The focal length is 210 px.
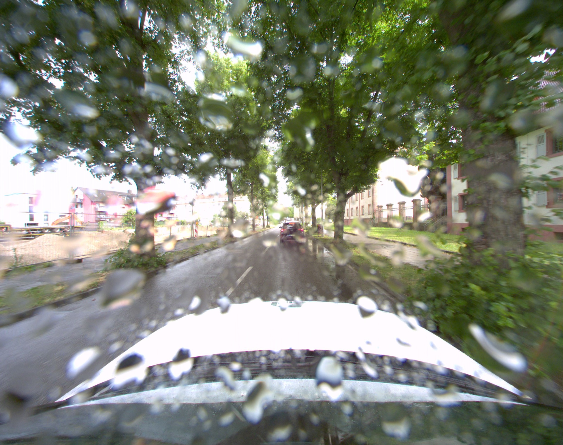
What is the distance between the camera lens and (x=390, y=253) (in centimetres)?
922

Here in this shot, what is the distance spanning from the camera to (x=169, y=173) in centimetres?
826

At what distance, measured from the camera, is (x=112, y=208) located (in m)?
71.5

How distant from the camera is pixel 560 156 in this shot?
1184cm

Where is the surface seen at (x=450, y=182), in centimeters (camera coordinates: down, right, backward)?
(-363, 1559, -1994)

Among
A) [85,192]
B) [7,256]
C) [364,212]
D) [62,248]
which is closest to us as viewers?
[7,256]

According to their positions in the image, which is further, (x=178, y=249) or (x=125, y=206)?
(x=125, y=206)

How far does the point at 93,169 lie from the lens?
21.1ft

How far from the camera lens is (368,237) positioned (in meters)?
16.9

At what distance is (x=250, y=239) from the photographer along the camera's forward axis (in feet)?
68.2

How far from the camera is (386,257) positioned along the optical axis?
814 centimetres

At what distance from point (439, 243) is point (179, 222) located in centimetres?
1723

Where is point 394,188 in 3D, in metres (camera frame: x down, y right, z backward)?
(-5.85, 19.43, -37.53)

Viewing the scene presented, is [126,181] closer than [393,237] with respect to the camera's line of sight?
Yes

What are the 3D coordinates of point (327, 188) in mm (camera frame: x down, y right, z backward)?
(-3520, 4567, -23192)

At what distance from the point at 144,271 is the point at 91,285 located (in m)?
1.62

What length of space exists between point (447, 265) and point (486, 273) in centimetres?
53

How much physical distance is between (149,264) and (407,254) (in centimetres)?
1000

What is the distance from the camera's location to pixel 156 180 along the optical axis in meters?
8.26

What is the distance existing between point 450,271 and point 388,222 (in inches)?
1281

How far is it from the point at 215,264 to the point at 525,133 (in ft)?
28.5

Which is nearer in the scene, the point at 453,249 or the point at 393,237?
the point at 453,249

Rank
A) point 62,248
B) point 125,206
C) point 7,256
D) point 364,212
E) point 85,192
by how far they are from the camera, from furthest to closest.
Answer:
point 125,206, point 85,192, point 364,212, point 62,248, point 7,256
